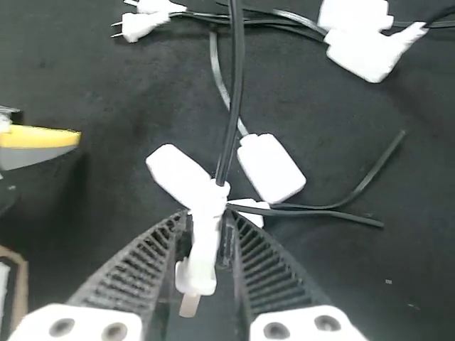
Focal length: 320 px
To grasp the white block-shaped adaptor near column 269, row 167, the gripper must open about 3.4 cm.
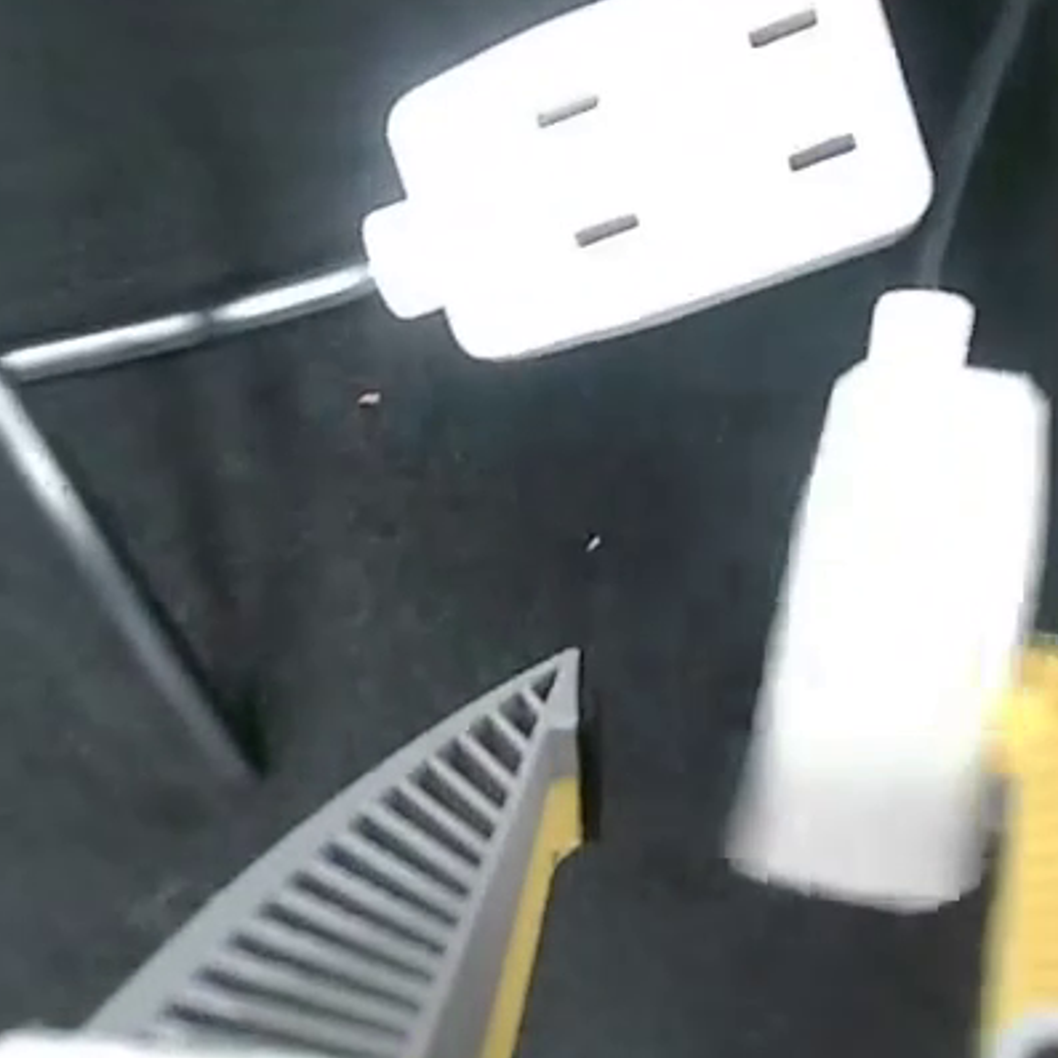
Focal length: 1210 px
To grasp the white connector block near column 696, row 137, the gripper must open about 3.1 cm.
